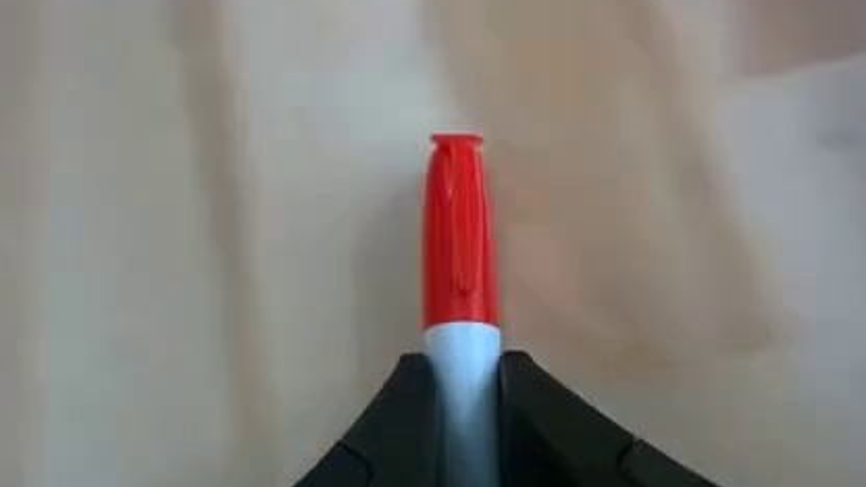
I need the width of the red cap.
roughly 1.0 cm
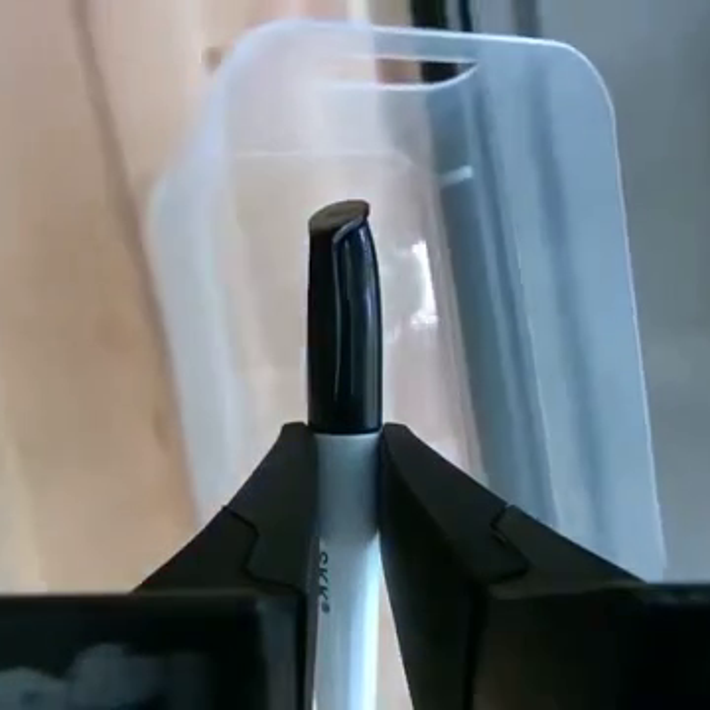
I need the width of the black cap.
roughly 1.1 cm
